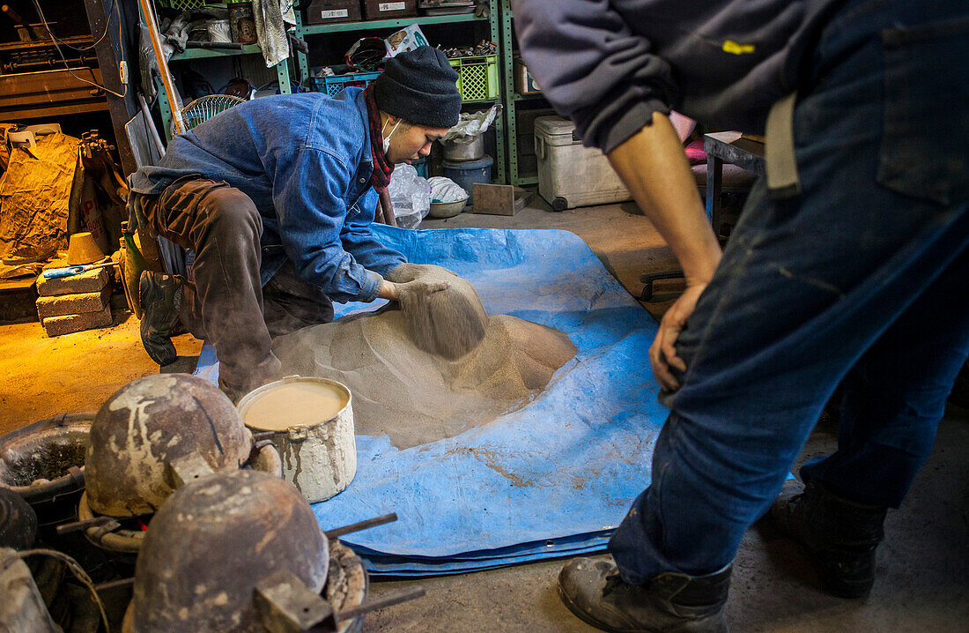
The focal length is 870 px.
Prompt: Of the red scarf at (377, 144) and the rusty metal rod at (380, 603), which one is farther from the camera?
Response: the red scarf

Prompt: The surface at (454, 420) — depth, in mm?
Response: 2643 millimeters

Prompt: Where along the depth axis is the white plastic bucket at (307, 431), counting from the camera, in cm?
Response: 218.4 centimeters

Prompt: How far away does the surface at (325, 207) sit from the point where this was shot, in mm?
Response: 2748 millimeters

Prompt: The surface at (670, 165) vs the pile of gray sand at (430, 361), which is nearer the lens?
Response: the surface at (670, 165)

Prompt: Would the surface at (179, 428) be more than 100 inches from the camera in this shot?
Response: no

